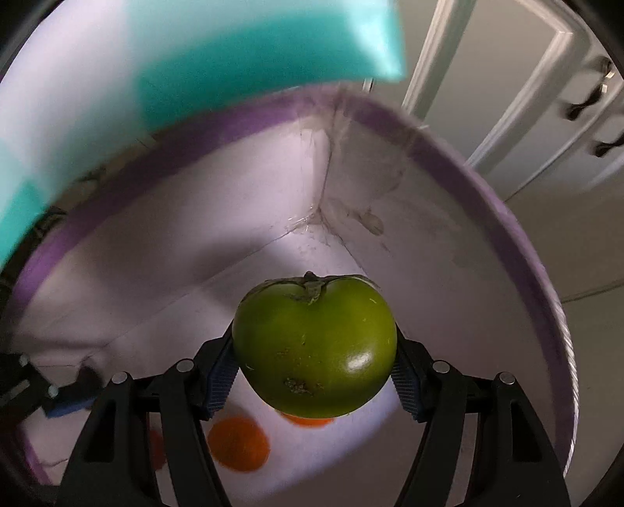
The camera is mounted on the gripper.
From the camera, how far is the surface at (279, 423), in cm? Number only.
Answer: 14.4
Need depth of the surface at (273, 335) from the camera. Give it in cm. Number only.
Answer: 7.5
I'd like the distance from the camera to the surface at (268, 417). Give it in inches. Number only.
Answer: 5.7
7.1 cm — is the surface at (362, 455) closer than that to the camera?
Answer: No
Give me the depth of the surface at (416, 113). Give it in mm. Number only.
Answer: 287
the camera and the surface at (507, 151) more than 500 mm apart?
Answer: No
